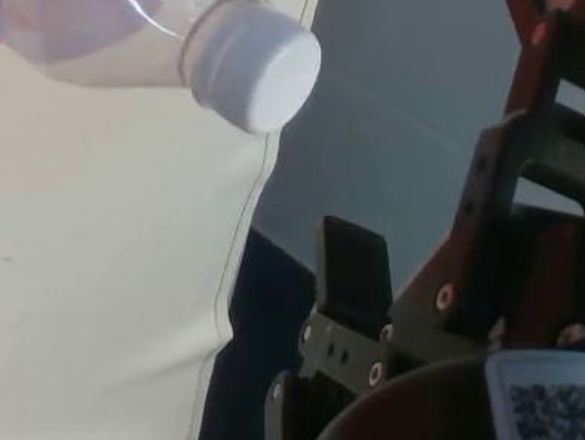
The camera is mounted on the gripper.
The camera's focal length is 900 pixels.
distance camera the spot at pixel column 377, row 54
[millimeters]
~1166 mm.
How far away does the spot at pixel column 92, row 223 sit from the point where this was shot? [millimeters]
~630 mm.
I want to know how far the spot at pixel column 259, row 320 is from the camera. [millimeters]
~1117 mm.
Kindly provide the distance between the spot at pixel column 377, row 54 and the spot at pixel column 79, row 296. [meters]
~0.62 m.
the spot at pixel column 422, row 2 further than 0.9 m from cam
Yes.
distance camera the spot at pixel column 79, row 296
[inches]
~27 in.
